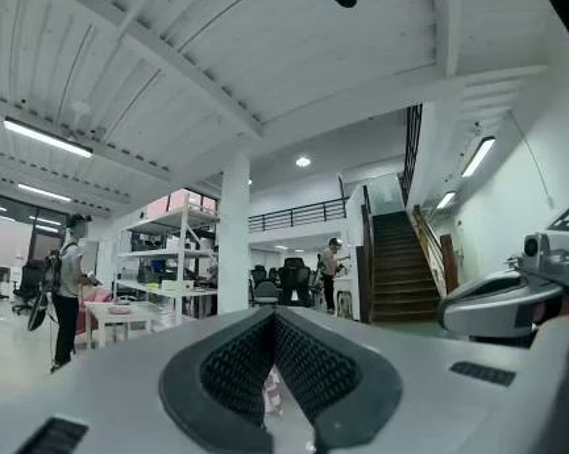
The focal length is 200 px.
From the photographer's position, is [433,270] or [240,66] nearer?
[240,66]

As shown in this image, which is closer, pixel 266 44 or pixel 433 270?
pixel 266 44

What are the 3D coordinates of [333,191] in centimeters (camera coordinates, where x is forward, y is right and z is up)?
(766.0, 196.1, 139.2)

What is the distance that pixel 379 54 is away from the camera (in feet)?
4.155

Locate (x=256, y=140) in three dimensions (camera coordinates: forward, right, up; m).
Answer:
(2.122, -0.319, 0.996)

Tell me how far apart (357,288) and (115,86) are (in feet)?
13.585

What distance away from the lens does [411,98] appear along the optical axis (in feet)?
4.653

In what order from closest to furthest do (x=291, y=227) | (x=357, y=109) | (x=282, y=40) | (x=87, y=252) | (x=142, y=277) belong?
1. (x=282, y=40)
2. (x=357, y=109)
3. (x=142, y=277)
4. (x=87, y=252)
5. (x=291, y=227)

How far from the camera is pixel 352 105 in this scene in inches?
65.45

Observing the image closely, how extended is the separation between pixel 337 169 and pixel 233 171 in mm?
5768

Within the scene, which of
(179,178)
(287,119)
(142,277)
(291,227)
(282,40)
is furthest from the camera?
(291,227)

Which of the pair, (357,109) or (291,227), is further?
(291,227)

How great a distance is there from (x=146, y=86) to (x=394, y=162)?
7.870 meters

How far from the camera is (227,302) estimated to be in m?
1.904

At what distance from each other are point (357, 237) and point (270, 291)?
5.992 feet

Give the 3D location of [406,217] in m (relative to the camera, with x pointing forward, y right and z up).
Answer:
(5.816, 3.872, 0.246)

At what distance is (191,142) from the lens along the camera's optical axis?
93.63 inches

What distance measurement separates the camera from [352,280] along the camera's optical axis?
3562mm

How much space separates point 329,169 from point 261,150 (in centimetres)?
552.4

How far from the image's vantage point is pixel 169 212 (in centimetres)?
195.3

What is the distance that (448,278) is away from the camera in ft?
8.045

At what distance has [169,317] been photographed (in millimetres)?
2163

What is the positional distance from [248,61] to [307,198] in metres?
6.828
